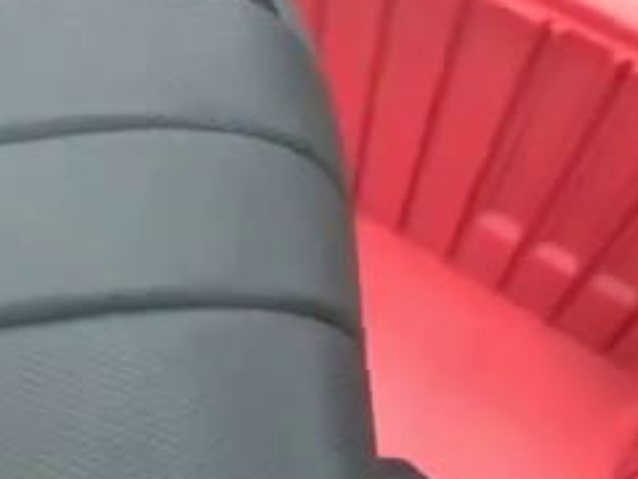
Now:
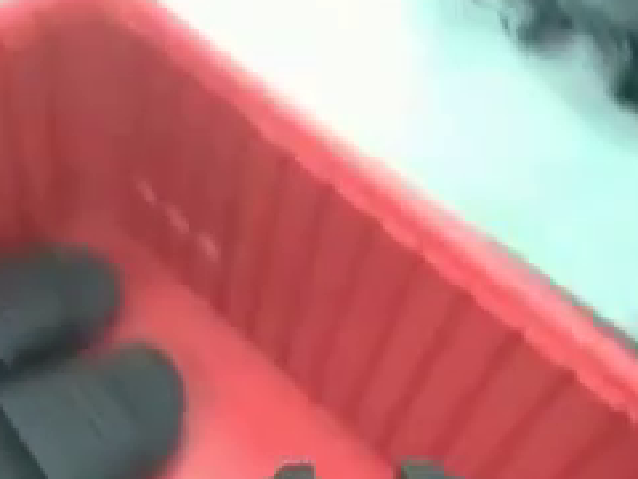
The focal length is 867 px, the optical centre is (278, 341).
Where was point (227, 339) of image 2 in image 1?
hidden
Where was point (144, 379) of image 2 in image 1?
hidden
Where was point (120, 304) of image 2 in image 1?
out of view
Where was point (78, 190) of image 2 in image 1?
out of view
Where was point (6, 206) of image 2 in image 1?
out of view
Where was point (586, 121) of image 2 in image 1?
out of view
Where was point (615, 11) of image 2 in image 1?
out of view
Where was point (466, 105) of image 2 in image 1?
out of view
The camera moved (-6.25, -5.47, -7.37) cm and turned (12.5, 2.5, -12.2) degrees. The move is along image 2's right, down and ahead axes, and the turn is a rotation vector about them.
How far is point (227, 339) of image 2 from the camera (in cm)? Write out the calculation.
Match in image 1: hidden, so can't triangulate
Depth by eye ≈ 62.8 cm
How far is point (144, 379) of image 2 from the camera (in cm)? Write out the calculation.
Match in image 1: hidden, so can't triangulate
Depth by eye ≈ 56.6 cm
